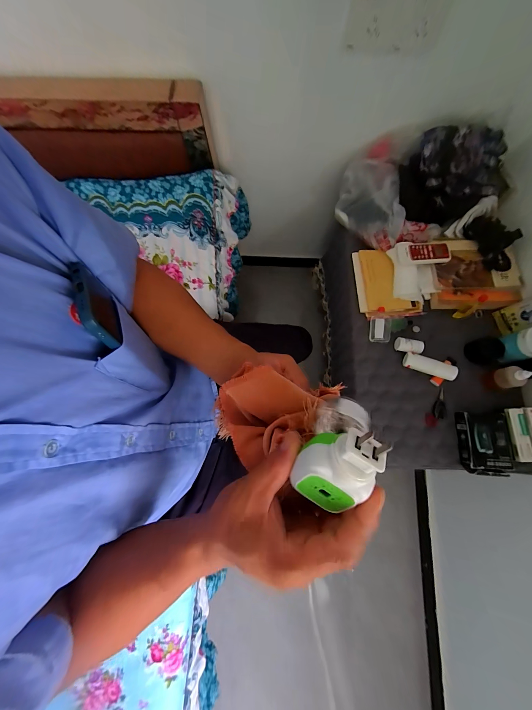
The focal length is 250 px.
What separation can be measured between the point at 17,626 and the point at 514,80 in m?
1.125

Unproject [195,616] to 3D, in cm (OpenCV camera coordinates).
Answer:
(-16.6, 61.2, 59.0)

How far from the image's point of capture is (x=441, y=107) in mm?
610

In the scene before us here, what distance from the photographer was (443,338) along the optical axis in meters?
0.658

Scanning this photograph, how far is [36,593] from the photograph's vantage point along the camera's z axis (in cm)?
18.2

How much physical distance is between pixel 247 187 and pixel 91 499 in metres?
1.076

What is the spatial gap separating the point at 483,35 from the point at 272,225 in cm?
73.1

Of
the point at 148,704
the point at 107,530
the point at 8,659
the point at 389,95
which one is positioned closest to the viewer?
the point at 8,659

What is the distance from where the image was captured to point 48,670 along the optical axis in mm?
195

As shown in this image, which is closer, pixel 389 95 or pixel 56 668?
pixel 56 668

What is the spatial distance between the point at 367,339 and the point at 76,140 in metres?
0.949

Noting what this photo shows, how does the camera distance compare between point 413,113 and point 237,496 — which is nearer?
point 237,496

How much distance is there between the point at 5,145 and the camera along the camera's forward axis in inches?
6.67

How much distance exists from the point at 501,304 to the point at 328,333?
498 millimetres

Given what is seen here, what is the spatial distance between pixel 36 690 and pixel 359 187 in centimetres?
94.0

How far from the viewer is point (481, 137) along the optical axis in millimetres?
592

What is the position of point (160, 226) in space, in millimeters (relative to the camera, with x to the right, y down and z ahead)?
(-300, -365, 717)

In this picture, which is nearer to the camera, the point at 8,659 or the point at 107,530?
the point at 8,659

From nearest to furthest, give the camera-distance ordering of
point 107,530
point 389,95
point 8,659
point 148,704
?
point 8,659
point 107,530
point 148,704
point 389,95

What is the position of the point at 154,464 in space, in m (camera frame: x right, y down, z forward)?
(-0.134, 0.132, 0.303)

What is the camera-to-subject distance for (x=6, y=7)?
46.0 centimetres

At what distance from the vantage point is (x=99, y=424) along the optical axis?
23.3cm

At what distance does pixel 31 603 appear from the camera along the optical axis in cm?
18.0
